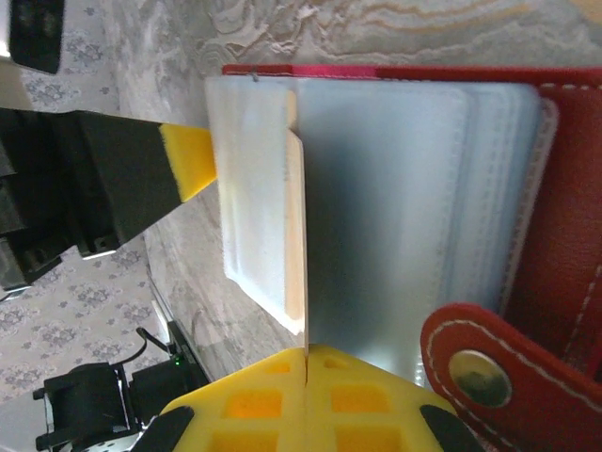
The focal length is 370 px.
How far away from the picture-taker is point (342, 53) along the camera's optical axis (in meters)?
0.104

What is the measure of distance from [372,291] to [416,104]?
0.048m

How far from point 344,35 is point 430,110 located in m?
0.049

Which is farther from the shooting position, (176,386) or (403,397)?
(176,386)

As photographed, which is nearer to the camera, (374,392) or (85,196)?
(374,392)

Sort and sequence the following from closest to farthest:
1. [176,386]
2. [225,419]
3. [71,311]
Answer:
[225,419], [176,386], [71,311]

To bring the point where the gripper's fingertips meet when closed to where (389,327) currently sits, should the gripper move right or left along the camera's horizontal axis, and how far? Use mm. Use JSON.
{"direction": "right", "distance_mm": 21}

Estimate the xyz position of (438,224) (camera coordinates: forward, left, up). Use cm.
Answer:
(7.3, -2.7, 0.0)

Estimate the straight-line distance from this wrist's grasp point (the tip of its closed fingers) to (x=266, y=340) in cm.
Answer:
11.7

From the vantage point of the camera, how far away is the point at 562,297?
63 mm

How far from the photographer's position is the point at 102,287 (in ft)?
2.154

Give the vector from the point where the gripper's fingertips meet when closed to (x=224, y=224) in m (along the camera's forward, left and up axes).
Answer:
(0.079, 0.038, 0.036)

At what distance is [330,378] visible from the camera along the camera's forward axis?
0.074 meters

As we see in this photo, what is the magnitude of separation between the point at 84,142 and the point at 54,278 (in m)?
0.576

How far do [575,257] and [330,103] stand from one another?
6.1cm

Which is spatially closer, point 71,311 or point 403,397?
point 403,397

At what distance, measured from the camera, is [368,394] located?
0.233 ft

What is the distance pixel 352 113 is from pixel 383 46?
2.1 cm

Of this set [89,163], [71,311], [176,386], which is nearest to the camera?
[89,163]

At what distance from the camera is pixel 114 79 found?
566 millimetres

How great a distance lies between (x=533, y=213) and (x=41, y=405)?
17.53 inches

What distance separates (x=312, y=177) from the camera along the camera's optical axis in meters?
0.106

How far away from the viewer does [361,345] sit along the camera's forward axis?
0.102m

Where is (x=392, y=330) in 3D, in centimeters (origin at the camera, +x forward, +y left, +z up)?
(9.1, -2.2, -2.6)

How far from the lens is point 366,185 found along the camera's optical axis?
8.8cm

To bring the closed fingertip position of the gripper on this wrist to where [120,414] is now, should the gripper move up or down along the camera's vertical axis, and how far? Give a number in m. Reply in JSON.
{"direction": "down", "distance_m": 0.156}

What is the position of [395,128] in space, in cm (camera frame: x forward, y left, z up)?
(7.5, -1.9, 2.0)
